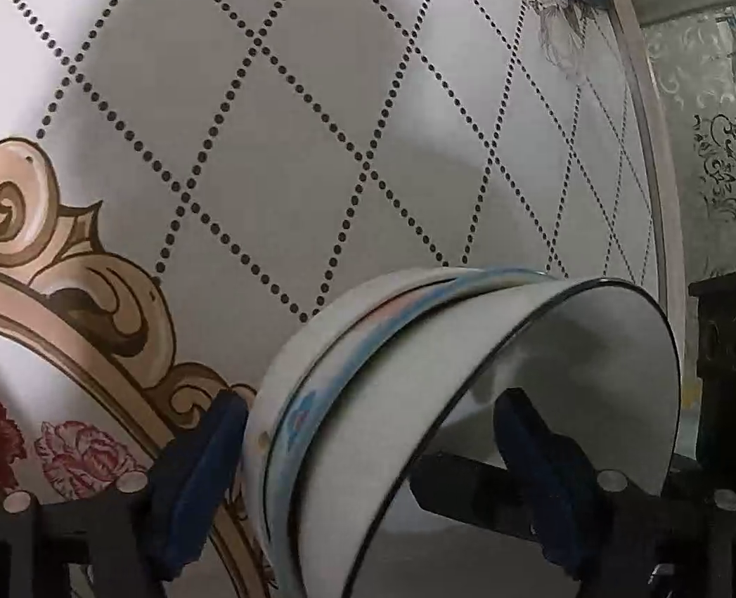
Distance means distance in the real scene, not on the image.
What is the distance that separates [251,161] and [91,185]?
2.14 inches

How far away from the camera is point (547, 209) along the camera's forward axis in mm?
205

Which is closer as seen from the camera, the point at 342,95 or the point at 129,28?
the point at 129,28

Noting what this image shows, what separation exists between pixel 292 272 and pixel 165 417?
67mm

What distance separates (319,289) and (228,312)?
0.108 ft

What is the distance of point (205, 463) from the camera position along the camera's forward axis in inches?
3.26

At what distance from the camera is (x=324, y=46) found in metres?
0.141

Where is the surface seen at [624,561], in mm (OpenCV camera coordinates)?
(42, 44, 52)

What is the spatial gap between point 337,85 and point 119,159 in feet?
0.271

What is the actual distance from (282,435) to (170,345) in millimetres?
62

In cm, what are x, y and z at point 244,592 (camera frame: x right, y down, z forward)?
(-5.2, 12.5, 14.6)

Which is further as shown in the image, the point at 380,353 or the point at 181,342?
the point at 181,342

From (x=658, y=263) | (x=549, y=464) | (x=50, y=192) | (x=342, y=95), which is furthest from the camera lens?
(x=658, y=263)

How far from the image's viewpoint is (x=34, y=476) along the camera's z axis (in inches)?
4.19

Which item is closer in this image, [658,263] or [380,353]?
[380,353]

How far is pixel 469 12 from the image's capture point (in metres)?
0.172

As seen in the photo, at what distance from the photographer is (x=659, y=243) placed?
0.909ft

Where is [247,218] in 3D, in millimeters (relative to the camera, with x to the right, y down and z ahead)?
(-40, -26, 137)

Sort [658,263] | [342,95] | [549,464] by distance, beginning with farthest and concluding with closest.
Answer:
[658,263]
[342,95]
[549,464]

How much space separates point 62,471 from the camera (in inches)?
4.40

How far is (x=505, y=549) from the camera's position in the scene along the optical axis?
132 mm

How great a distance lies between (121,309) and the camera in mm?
120

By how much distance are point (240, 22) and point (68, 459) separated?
0.165 m
